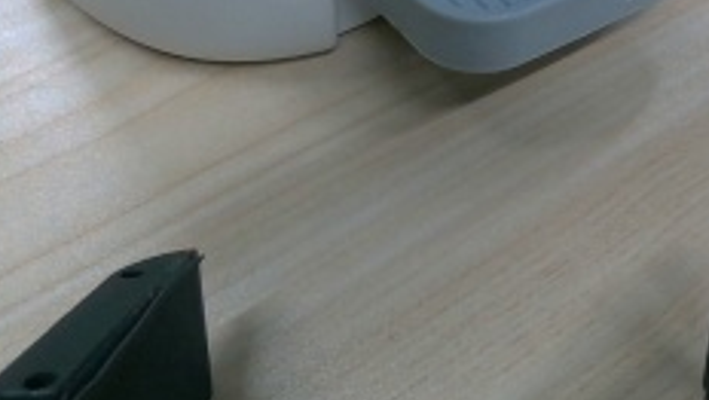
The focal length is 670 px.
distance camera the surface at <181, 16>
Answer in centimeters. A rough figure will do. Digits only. 13
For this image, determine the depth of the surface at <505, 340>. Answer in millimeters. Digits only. 108
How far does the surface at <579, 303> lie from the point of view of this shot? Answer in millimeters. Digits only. 111
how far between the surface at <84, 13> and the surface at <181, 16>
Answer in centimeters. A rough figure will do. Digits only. 4
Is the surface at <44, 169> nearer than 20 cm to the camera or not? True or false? true
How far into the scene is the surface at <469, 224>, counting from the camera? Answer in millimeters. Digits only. 120
